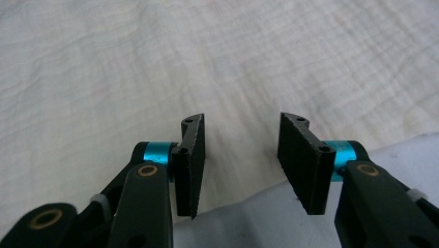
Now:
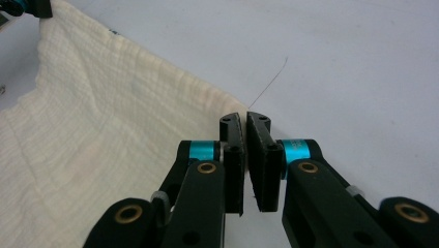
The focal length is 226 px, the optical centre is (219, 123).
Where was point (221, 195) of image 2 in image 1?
on the gripper
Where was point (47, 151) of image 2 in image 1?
out of view
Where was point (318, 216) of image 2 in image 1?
on the gripper
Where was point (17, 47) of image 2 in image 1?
out of view
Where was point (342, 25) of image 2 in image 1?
out of view
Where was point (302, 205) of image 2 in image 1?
on the gripper
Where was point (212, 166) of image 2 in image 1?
on the gripper
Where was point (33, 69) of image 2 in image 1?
out of view
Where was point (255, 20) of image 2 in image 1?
out of view
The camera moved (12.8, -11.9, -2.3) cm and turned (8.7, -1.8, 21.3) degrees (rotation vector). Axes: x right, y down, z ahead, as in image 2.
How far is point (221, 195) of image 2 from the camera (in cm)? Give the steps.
Same point in image 1: it moves with the camera, so can't triangulate
Depth ≈ 5.7 cm
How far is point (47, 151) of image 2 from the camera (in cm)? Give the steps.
Same point in image 1: out of view, so can't triangulate
Depth ≈ 21.6 cm
